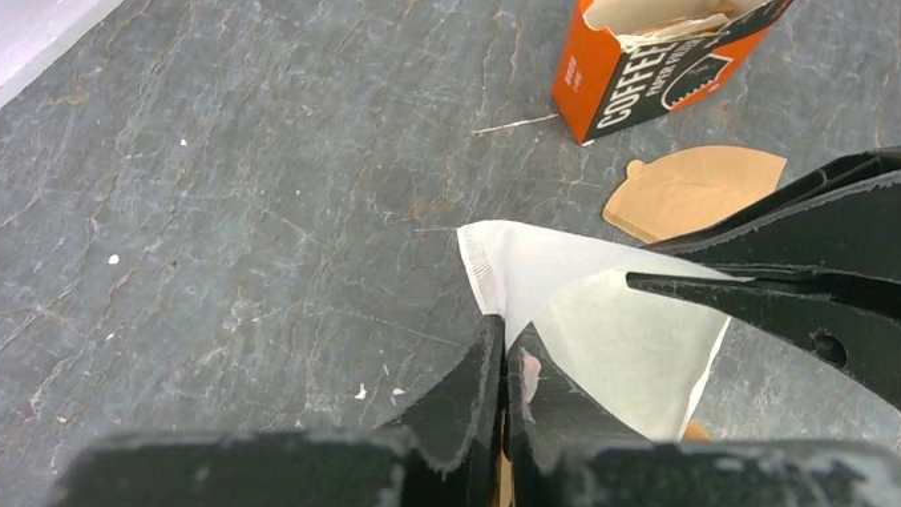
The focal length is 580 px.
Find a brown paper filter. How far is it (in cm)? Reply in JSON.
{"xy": [685, 190], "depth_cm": 44.4}
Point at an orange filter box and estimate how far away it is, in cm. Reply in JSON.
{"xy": [681, 4], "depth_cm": 40.2}
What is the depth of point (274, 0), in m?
0.463
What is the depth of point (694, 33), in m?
0.348
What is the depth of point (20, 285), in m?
0.399
